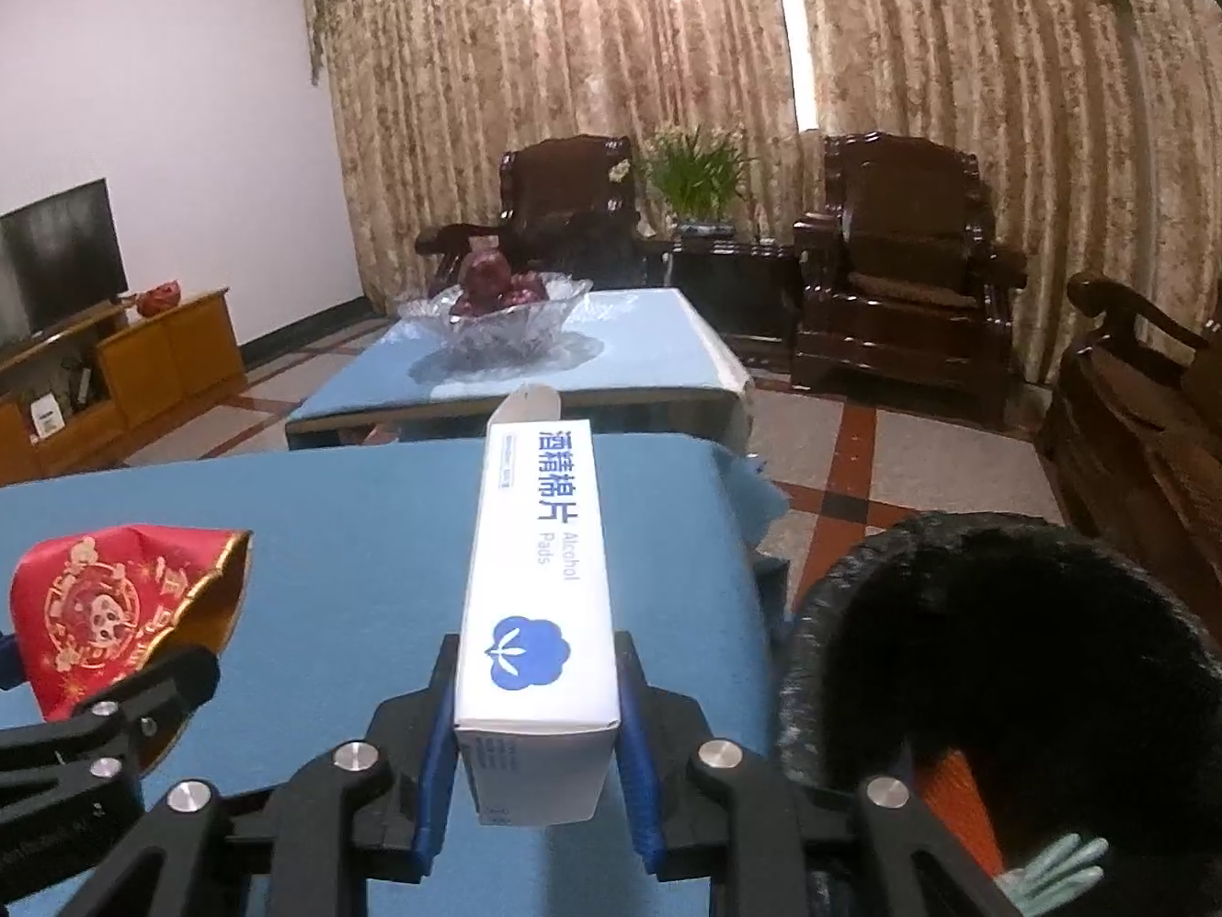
1. What gripper opening do I need for the white box @ (537, 714)? Roughly is fine.
roughly 3 centimetres
2. Which is nearer to the camera, would you say: the trash bin or the TV?
the trash bin
3. From this vantage point, how far off is the white box @ (537, 714)? Roughly is fine.
roughly 10 centimetres
